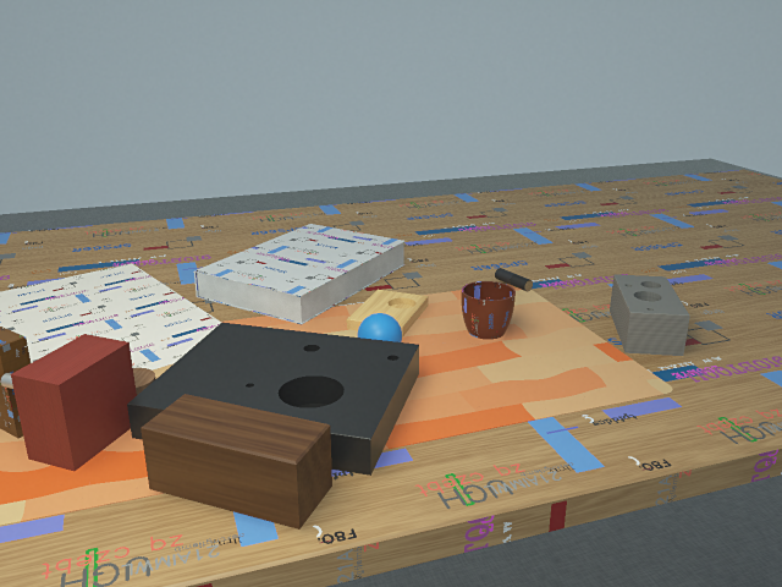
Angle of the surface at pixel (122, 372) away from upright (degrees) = 0
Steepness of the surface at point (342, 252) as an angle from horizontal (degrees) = 0
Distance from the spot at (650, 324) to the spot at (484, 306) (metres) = 0.156
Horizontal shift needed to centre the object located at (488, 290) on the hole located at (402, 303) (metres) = 0.098
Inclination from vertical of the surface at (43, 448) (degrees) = 0
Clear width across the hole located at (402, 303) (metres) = 0.030
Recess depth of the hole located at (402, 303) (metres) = 0.007
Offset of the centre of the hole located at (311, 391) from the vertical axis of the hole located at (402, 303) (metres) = 0.238
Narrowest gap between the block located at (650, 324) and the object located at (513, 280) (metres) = 0.095
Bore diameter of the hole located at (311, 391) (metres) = 0.051
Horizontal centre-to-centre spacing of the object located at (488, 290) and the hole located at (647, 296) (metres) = 0.157
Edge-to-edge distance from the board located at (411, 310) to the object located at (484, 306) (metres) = 0.052
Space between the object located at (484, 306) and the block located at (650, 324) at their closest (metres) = 0.106
